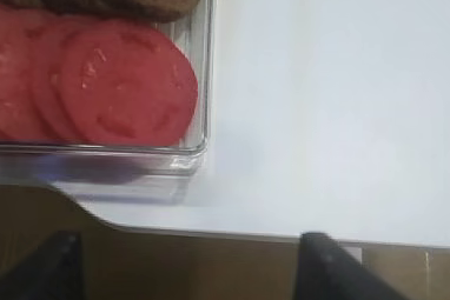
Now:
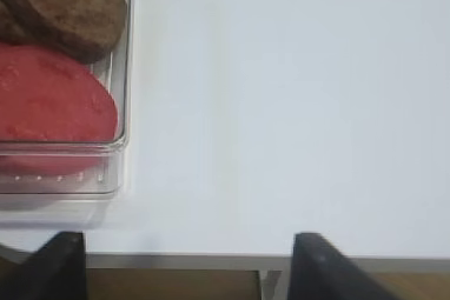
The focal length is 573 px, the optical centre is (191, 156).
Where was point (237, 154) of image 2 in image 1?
[315, 130]
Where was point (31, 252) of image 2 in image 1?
[122, 224]
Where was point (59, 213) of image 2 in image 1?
[145, 188]
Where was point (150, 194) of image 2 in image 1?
[228, 171]
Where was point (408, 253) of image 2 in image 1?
out of view
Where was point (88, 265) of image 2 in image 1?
[172, 234]
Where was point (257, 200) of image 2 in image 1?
[331, 181]
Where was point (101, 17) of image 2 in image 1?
out of view
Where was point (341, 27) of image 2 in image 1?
out of view
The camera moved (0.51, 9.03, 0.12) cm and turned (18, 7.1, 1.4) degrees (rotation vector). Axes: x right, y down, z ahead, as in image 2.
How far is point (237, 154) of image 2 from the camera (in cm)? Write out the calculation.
In image 1: (315, 130)
Lens distortion: small
With the camera's turn undone = (315, 130) rotated by (-18, -7.1, -1.4) degrees = (246, 311)
Shift in y = 311 − 154 = 157 px
Pixels from centre = 311 − 156 = 155 px
Depth = (focal length × move down − pixels from centre × move ahead) ÷ shift = (573 × 9.03 − 155 × 0.12) ÷ 157 = (5174.19 − 18.6) ÷ 157 = 5155.59 ÷ 157 = 32.8 cm
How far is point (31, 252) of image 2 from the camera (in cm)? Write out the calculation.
In image 1: (122, 224)
Lens distortion: small
With the camera's turn undone = (122, 224) rotated by (-18, -7.1, -1.4) degrees = (42, 428)
Shift in y = 428 − 252 = 176 px
Pixels from centre = 428 − 156 = 272 px
Depth = (focal length × move down − pixels from centre × move ahead) ÷ shift = (573 × 9.03 − 272 × 0.12) ÷ 176 = (5174.19 − 32.64) ÷ 176 = 5141.55 ÷ 176 = 29.2 cm
